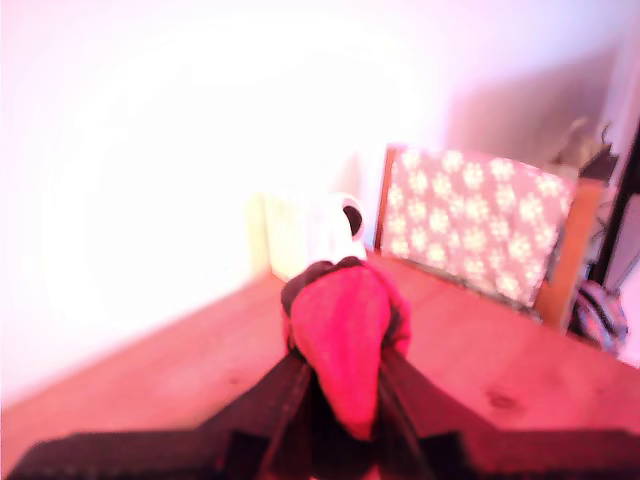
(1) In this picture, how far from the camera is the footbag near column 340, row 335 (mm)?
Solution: approximately 101 mm
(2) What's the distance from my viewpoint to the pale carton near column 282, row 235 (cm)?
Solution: approximately 66.7 cm
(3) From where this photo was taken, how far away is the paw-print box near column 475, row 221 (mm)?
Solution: approximately 633 mm
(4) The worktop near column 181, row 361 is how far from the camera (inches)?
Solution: approximately 22.3 in
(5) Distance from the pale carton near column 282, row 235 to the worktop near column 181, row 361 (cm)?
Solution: approximately 22.2 cm
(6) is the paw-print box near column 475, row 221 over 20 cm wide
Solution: yep
